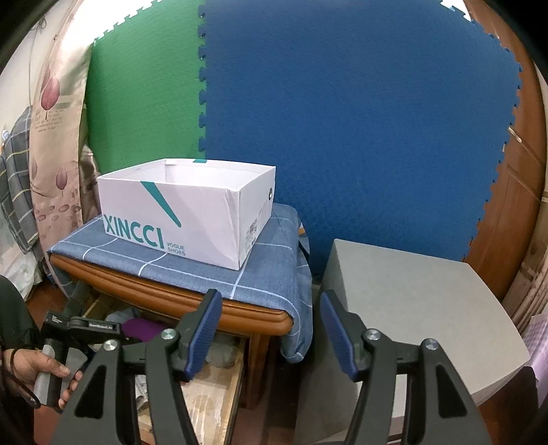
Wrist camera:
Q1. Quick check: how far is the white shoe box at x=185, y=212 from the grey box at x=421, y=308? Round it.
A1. 41 cm

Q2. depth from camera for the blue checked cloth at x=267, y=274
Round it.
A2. 29 cm

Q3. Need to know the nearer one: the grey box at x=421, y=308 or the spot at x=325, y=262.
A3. the grey box at x=421, y=308

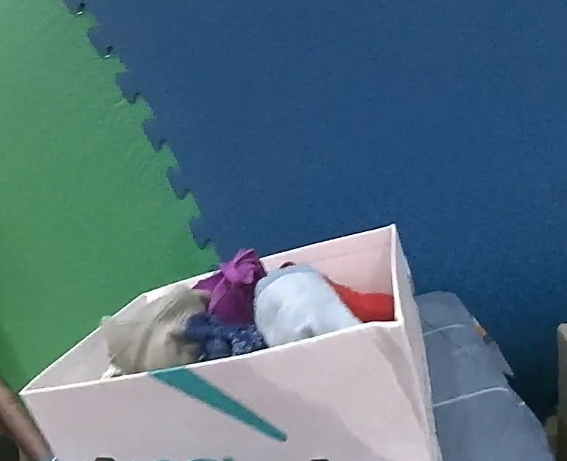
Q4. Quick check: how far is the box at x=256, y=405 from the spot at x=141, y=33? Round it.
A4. 49 cm

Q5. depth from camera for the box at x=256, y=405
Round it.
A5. 25 cm

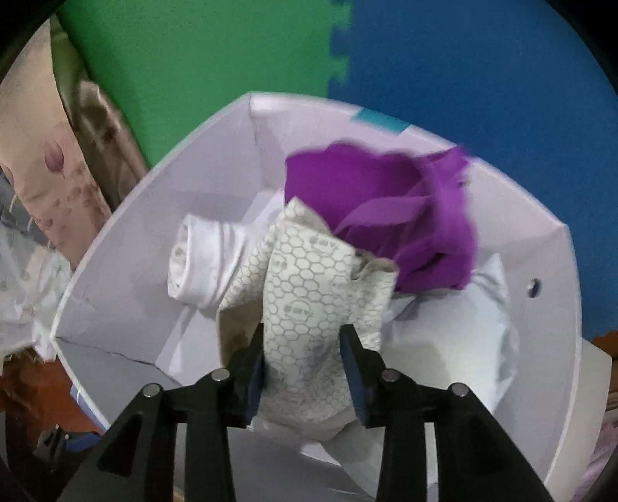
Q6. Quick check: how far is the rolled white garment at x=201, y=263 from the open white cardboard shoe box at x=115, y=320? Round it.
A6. 7 cm

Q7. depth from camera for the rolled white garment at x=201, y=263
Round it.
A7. 14 cm

